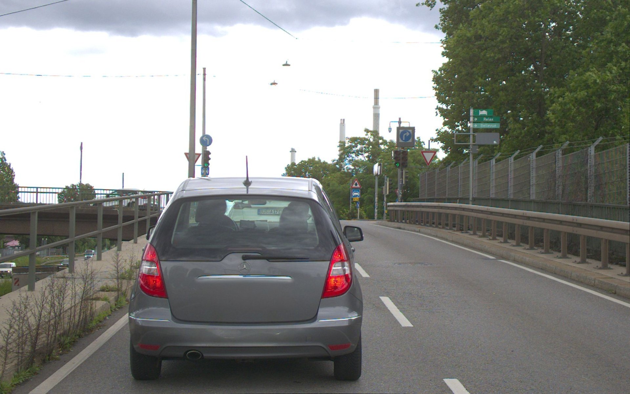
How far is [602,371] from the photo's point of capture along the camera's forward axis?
9346 millimetres

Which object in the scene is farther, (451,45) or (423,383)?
(451,45)

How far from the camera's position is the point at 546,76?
3729cm

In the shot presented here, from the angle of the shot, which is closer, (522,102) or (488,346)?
(488,346)

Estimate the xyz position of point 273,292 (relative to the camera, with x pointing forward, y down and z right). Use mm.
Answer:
(7940, 698, -281)

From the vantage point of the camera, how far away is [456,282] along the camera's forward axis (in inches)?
673

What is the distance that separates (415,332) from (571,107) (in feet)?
70.2

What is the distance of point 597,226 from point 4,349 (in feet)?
41.2

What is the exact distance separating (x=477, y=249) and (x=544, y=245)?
1.90 m

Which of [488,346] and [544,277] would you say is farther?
[544,277]

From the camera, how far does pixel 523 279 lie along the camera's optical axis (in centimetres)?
1775

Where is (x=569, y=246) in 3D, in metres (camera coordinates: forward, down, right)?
(23.70, 1.11, 5.41)

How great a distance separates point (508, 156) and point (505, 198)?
6619 mm

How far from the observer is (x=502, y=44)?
120 ft

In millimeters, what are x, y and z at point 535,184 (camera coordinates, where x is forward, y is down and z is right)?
(28122, -217, 5576)

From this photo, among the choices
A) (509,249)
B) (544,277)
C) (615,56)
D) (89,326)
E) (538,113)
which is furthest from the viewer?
(538,113)

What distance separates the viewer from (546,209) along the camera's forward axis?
2569 centimetres

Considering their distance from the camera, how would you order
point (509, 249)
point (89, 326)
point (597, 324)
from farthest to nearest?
point (509, 249) → point (597, 324) → point (89, 326)

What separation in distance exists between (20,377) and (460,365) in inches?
143

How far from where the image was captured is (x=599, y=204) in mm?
21227

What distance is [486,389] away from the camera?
28.0 ft

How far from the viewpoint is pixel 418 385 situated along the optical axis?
8.56 meters

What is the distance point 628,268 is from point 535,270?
1.69 m
